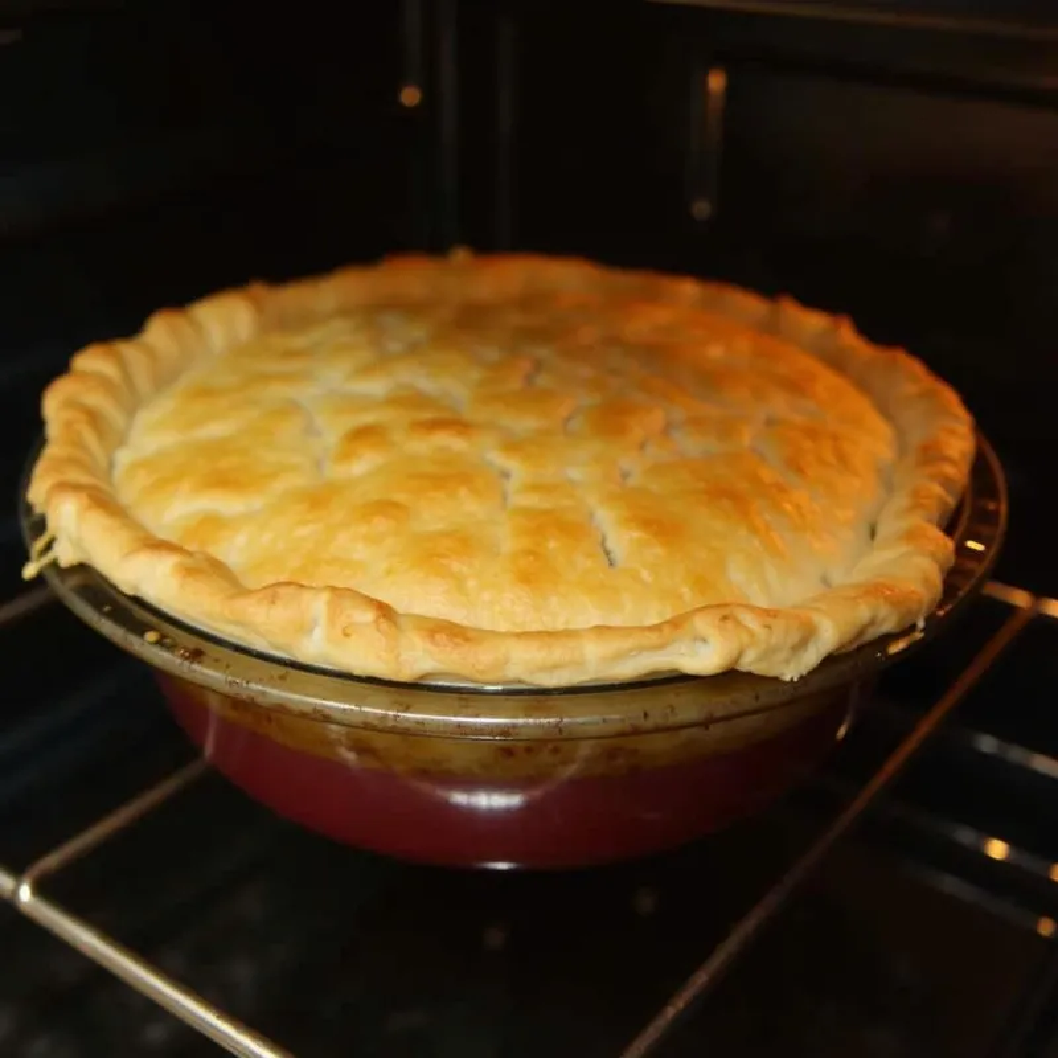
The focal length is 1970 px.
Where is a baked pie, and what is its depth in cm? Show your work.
Position in the image: (511, 472)
Edge pixels: (41, 459), (960, 486)
Apparent span = √((960 − 41)² + (486 − 459)²) = 919 px
Real span ≈ 23.3 cm
Depth = focal length × real span ÷ apparent span = 1970 × 23.3 ÷ 919 = 49.9 cm
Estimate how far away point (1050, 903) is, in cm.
57.2
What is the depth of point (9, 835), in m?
0.572
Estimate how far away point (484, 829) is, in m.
0.465
